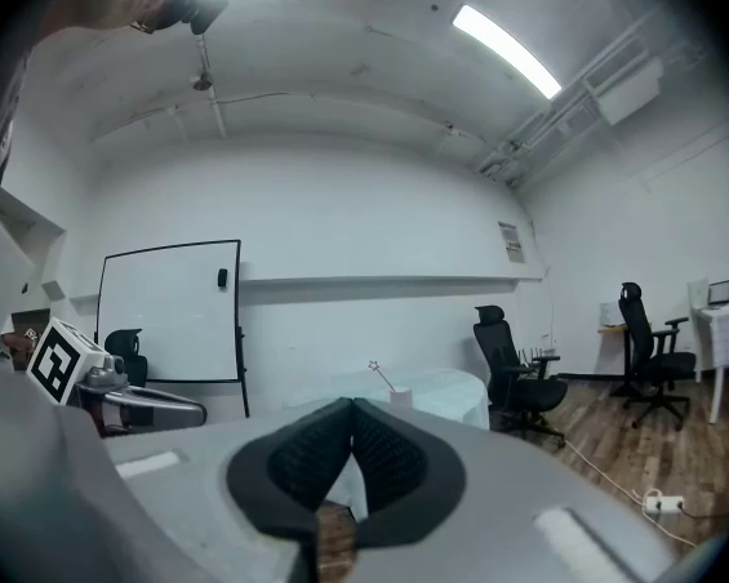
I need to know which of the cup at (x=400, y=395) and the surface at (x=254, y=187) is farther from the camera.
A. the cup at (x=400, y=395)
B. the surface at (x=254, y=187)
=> B.
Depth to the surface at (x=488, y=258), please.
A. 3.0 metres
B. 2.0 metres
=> B.
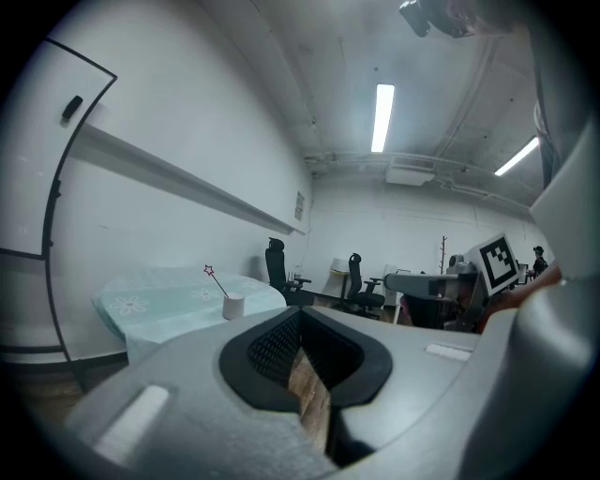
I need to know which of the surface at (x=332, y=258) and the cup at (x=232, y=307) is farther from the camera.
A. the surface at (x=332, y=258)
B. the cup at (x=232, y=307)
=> A.
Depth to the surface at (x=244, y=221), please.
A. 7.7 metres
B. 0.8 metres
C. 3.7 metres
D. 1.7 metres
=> D.
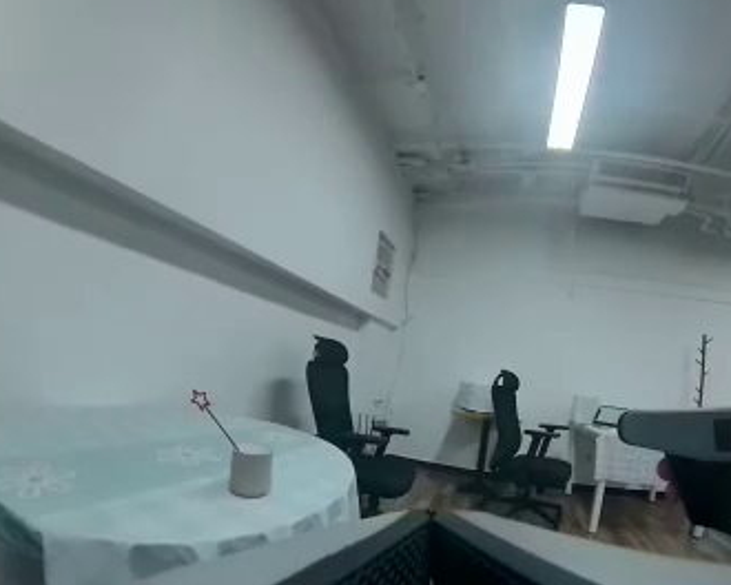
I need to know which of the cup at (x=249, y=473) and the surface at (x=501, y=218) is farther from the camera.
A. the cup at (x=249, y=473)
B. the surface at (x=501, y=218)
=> B.
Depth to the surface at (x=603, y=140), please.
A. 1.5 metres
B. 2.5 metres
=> B.
